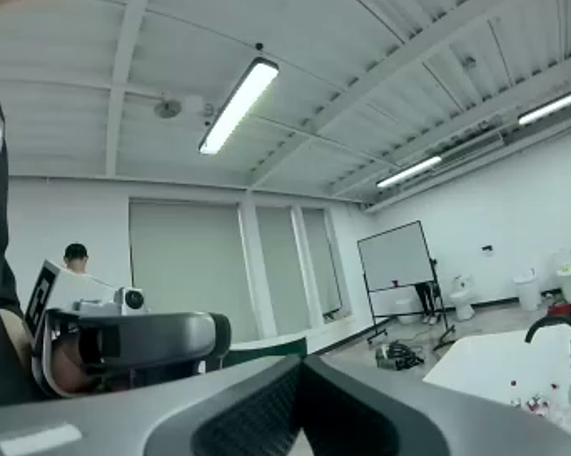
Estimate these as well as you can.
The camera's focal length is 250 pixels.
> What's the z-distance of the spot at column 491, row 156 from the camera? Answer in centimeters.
346.6 cm.
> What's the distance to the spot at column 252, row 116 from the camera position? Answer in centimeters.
244.1 cm.
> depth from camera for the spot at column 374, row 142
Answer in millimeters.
3525 mm.
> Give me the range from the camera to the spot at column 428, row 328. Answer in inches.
144.8 in.
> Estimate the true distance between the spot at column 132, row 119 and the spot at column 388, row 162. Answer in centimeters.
353.2 cm.
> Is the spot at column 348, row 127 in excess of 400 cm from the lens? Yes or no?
No.
